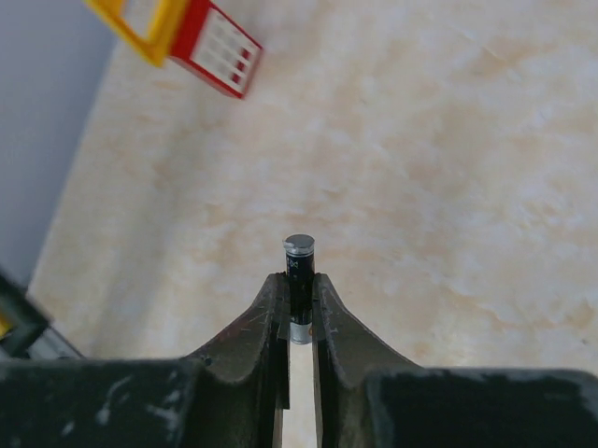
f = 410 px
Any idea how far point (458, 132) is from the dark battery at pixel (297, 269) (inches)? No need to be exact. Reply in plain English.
The straight-line distance between point (458, 132) and the dark battery at pixel (297, 269) is 10 inches.

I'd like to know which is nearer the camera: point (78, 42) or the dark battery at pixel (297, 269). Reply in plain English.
Looking at point (78, 42) and the dark battery at pixel (297, 269), what sits nearer the lens is the dark battery at pixel (297, 269).

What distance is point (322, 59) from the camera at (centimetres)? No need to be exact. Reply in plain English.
Point (322, 59) appears at a camera distance of 42 centimetres.

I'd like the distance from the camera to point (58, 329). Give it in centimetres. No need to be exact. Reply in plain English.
Point (58, 329) lies at roughly 58 centimetres from the camera.

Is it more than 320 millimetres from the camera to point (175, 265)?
yes

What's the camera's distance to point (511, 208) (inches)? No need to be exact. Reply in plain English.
The range from the camera to point (511, 208) is 12 inches.

